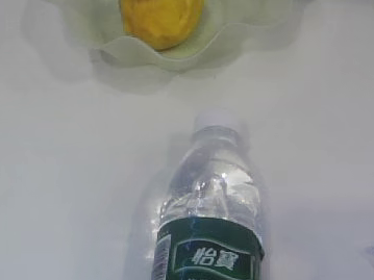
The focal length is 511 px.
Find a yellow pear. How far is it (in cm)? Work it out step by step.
Pixel: (162, 2)
Edge pixels: (120, 7), (202, 7)
Size in pixels = 202 - 120 = 82 px
Real size: about 6.5 cm
Distance = focal length * real size / size in pixels = 511 * 6.5 / 82 = 40.5 cm
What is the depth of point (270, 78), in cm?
40.6
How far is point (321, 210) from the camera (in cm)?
33.7
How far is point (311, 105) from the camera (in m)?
0.386
